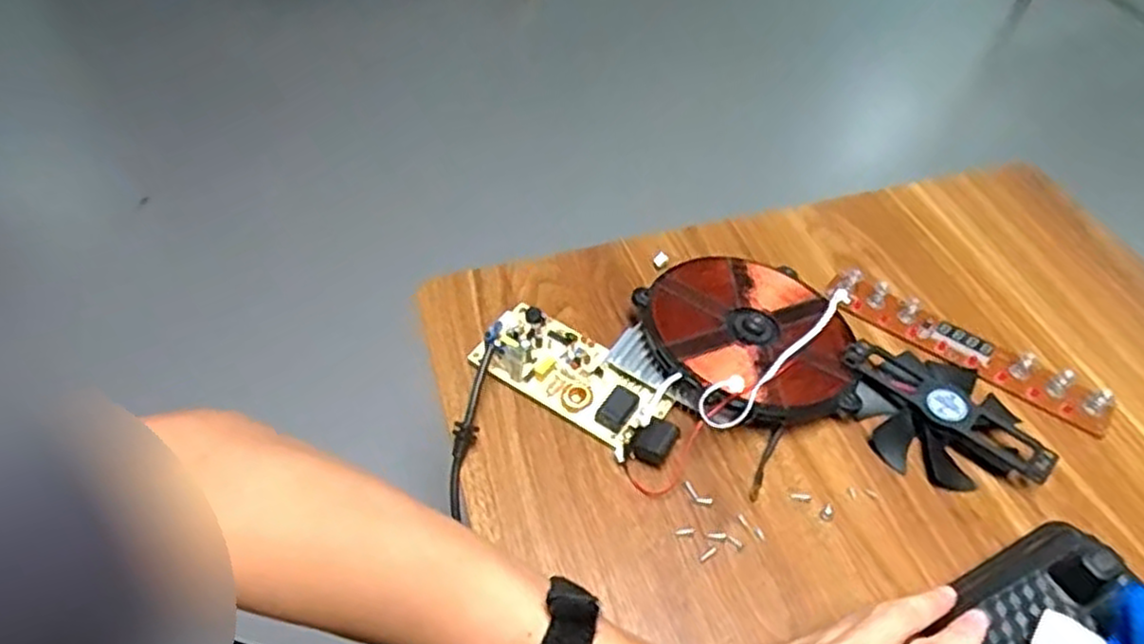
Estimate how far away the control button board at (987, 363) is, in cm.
56.7
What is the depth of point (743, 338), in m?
0.545
